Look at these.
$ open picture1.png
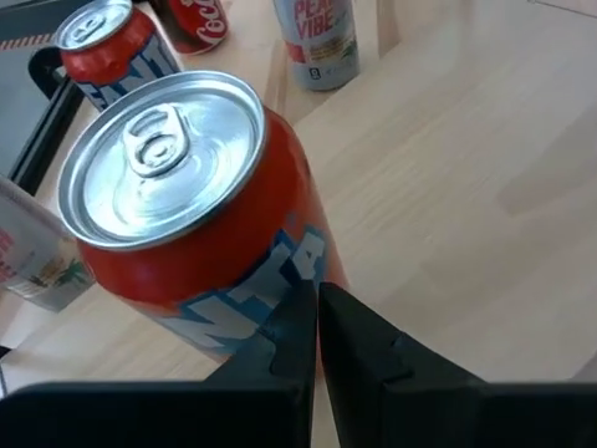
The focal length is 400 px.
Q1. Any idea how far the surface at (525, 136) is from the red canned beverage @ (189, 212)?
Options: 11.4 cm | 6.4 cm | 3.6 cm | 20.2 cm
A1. 20.2 cm

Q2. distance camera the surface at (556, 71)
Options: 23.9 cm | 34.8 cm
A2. 23.9 cm

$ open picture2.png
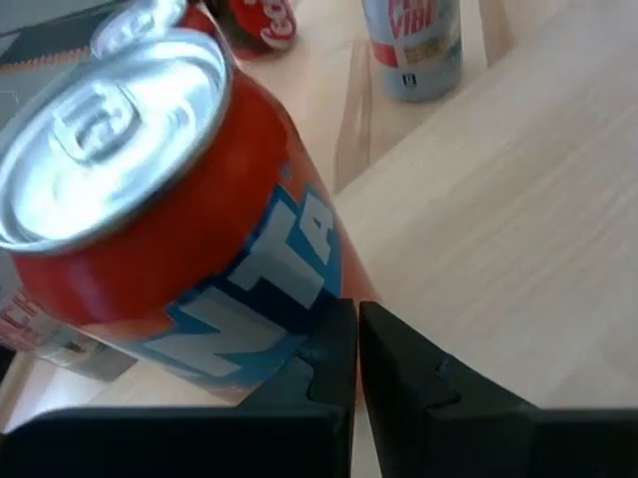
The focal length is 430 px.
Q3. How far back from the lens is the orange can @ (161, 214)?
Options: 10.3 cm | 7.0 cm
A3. 7.0 cm

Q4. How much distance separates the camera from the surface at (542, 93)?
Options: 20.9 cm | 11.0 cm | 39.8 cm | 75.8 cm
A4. 20.9 cm

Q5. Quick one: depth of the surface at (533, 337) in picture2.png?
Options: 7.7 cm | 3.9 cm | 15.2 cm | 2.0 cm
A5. 15.2 cm

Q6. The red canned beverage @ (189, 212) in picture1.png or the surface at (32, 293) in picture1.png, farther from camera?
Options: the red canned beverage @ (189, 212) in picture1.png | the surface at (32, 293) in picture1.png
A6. the surface at (32, 293) in picture1.png

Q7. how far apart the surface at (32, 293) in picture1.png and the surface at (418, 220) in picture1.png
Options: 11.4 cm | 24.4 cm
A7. 24.4 cm

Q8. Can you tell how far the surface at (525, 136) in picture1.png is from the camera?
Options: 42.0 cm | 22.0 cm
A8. 22.0 cm

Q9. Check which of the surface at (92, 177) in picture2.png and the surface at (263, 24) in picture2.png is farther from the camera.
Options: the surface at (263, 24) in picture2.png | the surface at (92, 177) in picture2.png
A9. the surface at (263, 24) in picture2.png

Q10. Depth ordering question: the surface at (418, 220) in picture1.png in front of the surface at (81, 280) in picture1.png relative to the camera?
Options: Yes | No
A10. Yes

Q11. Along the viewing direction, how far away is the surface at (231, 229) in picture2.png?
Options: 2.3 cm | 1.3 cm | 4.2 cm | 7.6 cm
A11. 7.6 cm

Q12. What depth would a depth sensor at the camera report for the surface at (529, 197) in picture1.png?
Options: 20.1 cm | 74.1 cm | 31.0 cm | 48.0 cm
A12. 20.1 cm

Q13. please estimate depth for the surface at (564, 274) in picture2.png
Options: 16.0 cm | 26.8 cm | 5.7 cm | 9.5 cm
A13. 16.0 cm

